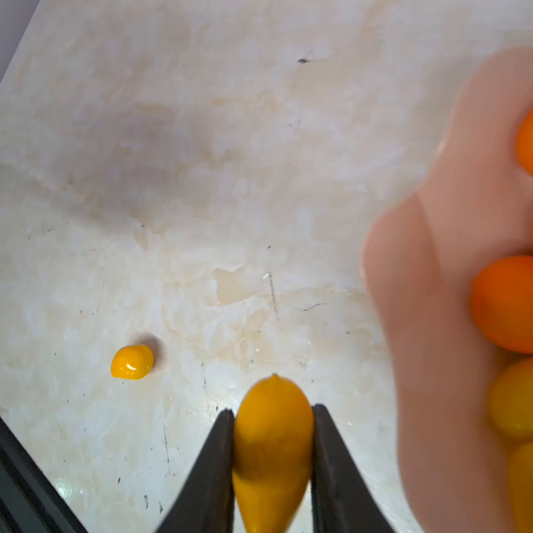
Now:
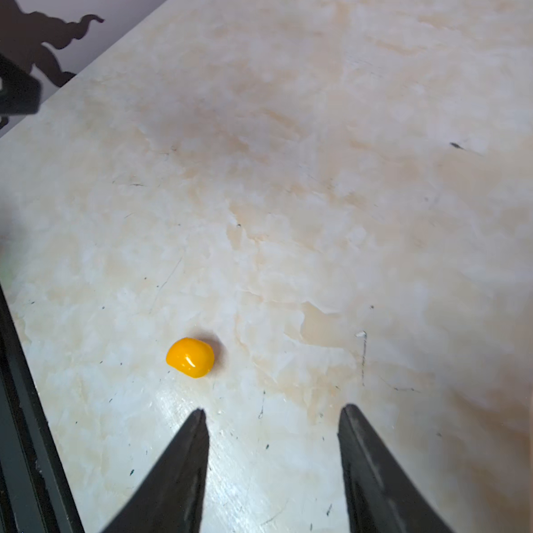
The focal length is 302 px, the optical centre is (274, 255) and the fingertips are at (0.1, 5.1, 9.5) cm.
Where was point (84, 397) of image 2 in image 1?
[63, 437]
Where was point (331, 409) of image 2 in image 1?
[258, 352]
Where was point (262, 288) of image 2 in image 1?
[176, 274]
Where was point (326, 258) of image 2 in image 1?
[221, 221]
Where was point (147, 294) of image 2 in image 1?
[87, 325]
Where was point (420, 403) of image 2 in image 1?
[327, 312]
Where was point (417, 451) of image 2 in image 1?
[335, 355]
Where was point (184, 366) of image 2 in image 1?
[128, 372]
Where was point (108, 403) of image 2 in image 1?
[84, 433]
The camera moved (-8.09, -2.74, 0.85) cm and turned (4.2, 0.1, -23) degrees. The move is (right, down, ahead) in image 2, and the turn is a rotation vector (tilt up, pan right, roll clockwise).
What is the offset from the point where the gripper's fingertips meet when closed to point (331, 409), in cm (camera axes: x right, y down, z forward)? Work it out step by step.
Match in image 1: (258, 352)
Lens distortion: small
With the camera's turn undone = (258, 352) rotated by (-4.2, -0.1, 23) degrees = (215, 362)
Parallax in x = 215 - 331 = -116 px
Pixels from centre = 215 - 274 = -59 px
Depth = (focal length * move right - pixels from centre * move ahead) / parallax = (302 * (-8.09) - (-59) * 0.85) / (-116) = (-2443.18 - (-50.15)) / (-116) = -2393.03 / (-116) = 20.6 cm
Right of the camera: about 3.9 cm
Down from the camera: about 9.8 cm
From the fingertips = (right, down, depth) - fingertips = (3.9, 9.8, 20.6) - (0.1, 5.1, 9.5) = (3.8, 4.7, 11.1) cm
Would the fingertips close on that exact spot? no
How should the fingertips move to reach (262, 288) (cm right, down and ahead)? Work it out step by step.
Match in image 1: (176, 274)
Lens distortion: small
With the camera's turn undone = (176, 274) rotated by (-4.2, -0.1, 23) degrees = (171, 256)
Parallax in x = 171 - 262 = -91 px
Pixels from centre = 171 - 274 = -103 px
Depth = (focal length * move right - pixels from centre * move ahead) / parallax = (302 * (-8.09) - (-103) * 0.85) / (-91) = (-2443.18 - (-87.55)) / (-91) = -2355.63 / (-91) = 25.9 cm
Right of the camera: about -1.1 cm
Down from the camera: about 2.6 cm
From the fingertips = (right, down, depth) - fingertips = (-1.1, 2.6, 25.9) - (0.1, 5.1, 9.5) = (-1.2, -2.5, 16.4) cm
Would the fingertips close on that exact spot? no
